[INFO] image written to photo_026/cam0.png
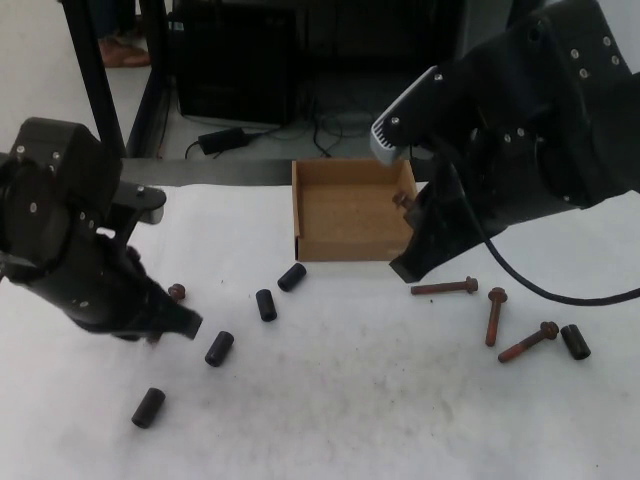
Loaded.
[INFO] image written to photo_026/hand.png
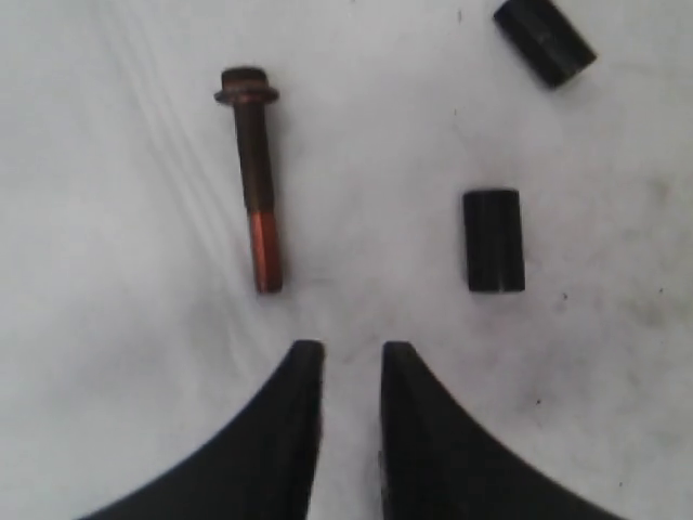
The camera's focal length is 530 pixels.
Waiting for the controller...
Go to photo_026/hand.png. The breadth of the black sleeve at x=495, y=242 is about 1.7 cm.
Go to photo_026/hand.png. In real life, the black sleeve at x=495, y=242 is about 3.2 cm long.
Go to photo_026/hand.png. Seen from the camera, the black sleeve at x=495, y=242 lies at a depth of 16.9 cm.
